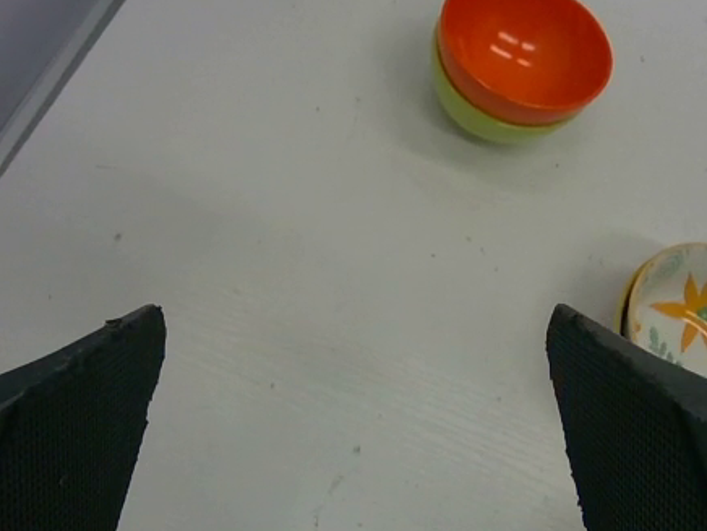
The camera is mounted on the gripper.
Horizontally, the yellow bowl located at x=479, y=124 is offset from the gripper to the right.
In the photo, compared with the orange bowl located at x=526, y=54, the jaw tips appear lower.
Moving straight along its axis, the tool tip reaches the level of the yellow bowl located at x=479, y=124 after 244mm.
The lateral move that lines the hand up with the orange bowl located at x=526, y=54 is 107mm to the right.
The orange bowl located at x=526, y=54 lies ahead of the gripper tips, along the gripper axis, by 301mm.
